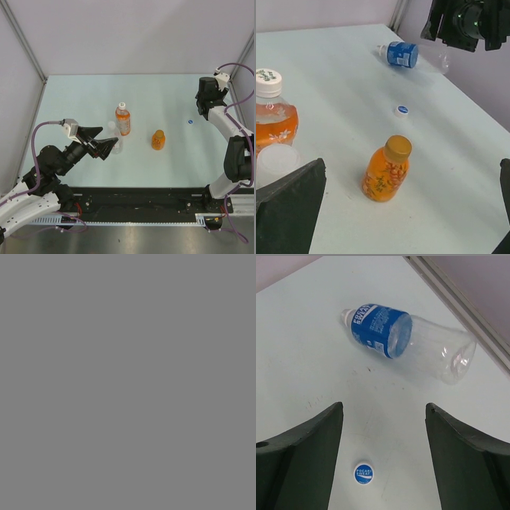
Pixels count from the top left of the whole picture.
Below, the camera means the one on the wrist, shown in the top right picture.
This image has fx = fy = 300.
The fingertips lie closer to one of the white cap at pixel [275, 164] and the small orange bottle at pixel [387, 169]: the white cap.
